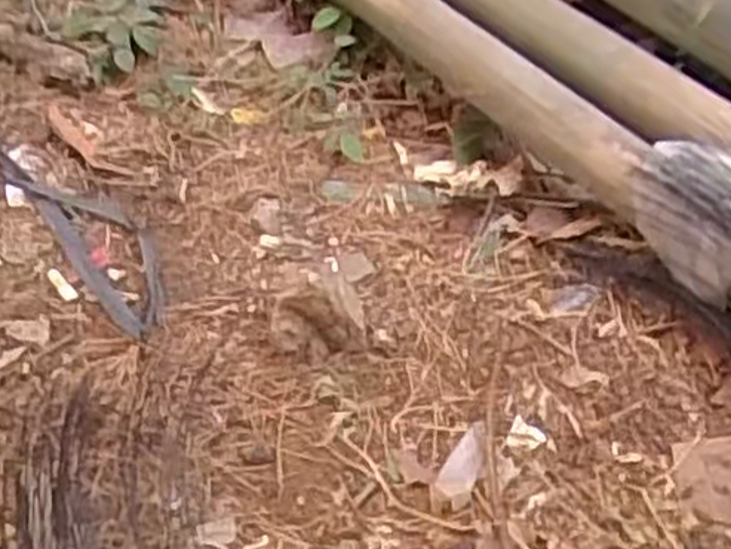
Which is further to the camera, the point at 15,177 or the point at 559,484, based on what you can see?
the point at 15,177

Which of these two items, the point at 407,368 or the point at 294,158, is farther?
the point at 294,158

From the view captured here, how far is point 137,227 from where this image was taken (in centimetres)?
82.3

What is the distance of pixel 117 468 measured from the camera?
0.671 m

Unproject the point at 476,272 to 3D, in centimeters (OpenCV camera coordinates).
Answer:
(8.8, -0.2, 79.0)

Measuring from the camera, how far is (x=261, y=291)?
778mm

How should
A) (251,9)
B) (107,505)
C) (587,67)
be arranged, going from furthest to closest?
(251,9) > (587,67) > (107,505)

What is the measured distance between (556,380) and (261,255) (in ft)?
0.828

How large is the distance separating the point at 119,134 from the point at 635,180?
17.70 inches

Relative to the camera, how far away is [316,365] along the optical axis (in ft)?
2.392

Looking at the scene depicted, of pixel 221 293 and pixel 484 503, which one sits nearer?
pixel 484 503

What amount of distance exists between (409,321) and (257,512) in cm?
19.0

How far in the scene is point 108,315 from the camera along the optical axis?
0.762 metres

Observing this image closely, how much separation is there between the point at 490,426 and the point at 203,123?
1.263 feet

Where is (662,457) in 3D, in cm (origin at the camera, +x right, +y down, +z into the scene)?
(20.7, 12.8, 69.6)

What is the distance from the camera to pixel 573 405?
0.723 m

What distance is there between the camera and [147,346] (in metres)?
0.731

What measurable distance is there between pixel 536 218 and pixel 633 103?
0.117m

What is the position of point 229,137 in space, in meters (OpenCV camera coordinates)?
(-0.121, -0.122, 0.880)

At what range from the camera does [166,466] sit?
679 mm

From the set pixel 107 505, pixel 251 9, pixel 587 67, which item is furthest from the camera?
pixel 251 9

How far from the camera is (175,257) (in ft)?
2.626

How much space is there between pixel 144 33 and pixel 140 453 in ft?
1.423
